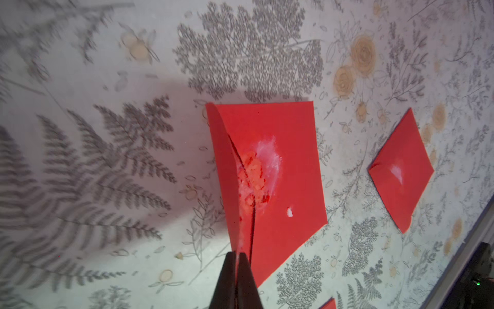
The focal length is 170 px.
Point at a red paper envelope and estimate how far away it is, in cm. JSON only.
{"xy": [265, 143], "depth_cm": 13.2}
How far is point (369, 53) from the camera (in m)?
0.182
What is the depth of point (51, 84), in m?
0.092
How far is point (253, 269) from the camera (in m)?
0.140
